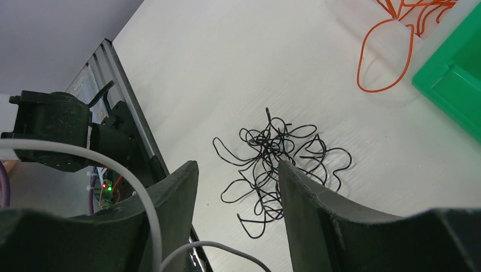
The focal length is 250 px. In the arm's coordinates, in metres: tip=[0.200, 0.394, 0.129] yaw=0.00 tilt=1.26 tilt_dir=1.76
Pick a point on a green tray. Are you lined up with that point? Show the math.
Green tray: at (446, 79)
Spot straight below the gripper: (296, 186)
Offset right in the image ≈ 0.126 m
Offset up in the image ≈ 0.061 m
Image right, in the arm's axes = (cos(yaw), sin(yaw)) = (cos(0.00), sin(0.00)) = (1.000, 0.000)
Image up, in the arm's axes = (-sin(yaw), cos(yaw)) = (0.000, 1.000)
Move = offset right × image right + offset up × image up = 0.126 × (1.000, 0.000) + 0.061 × (0.000, 1.000) = (0.126, 0.061) m
New position = tip + move = (0.200, 0.394) + (0.126, 0.061) = (0.326, 0.455) m
Length of the move = √(0.126² + 0.061²) = 0.140 m
Lined up (within 0.02 m)? 0.140 ≥ 0.02, so no
